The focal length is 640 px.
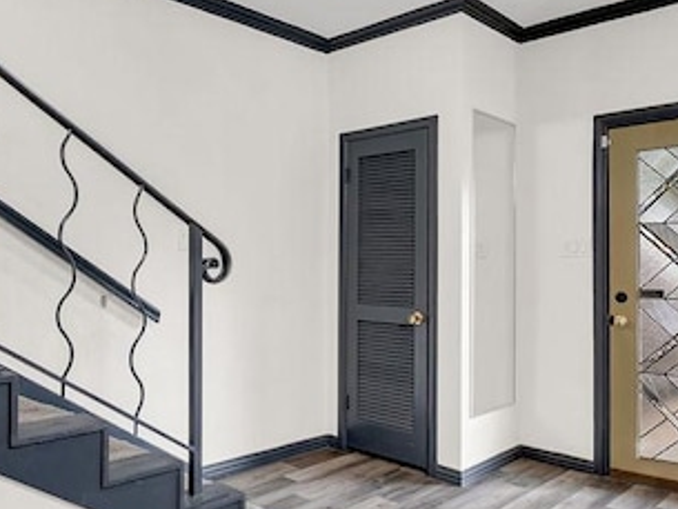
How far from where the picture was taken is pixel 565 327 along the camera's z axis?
3970 mm

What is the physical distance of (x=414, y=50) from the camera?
151 inches

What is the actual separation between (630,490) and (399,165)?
2182mm

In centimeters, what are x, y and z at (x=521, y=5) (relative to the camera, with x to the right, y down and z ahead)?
(100, -140, 378)

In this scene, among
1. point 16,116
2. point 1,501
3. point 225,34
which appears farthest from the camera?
point 225,34

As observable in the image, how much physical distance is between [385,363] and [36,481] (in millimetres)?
2523

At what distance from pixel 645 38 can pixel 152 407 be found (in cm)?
332

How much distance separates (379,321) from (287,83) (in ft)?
5.16

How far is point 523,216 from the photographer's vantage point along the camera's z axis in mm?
4135

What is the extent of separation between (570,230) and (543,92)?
0.86 meters

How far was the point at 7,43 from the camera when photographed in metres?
2.68

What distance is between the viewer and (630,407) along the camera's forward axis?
3747 millimetres

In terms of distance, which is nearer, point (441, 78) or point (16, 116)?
point (16, 116)

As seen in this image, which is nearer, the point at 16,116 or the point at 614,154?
the point at 16,116

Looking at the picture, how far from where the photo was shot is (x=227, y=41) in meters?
3.61

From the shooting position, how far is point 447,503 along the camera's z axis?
3.34m

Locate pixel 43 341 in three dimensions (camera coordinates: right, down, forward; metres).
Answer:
(-1.32, 0.39, 2.73)

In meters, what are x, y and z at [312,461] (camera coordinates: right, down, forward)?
(-0.18, 1.27, 3.93)

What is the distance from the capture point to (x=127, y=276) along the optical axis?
3128mm

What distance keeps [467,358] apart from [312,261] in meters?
1.15

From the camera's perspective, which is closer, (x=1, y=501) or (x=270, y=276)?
(x=1, y=501)

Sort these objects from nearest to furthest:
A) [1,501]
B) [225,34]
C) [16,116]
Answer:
1. [1,501]
2. [16,116]
3. [225,34]

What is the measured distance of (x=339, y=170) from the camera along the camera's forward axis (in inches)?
165
